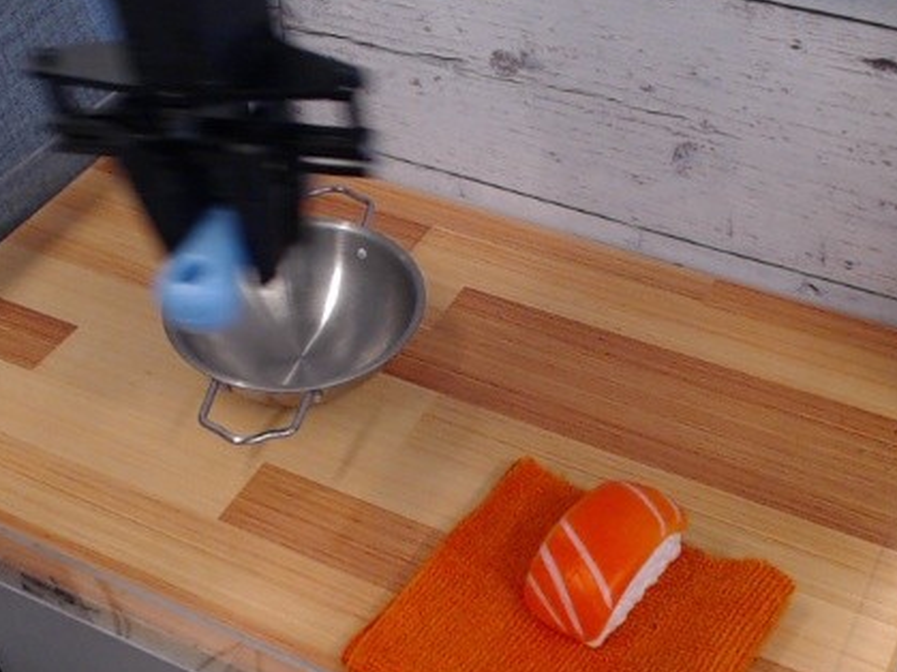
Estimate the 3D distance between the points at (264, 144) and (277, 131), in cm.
0.6
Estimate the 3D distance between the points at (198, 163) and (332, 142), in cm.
5.7
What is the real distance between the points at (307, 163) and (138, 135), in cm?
4.9
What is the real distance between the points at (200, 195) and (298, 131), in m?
0.050
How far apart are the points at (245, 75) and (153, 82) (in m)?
0.026
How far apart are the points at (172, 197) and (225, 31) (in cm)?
5.8
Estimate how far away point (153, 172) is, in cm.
38.0
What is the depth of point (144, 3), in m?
0.345
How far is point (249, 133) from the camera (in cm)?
36.8
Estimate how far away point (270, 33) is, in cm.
38.0
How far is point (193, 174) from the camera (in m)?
0.401
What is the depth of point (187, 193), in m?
0.398
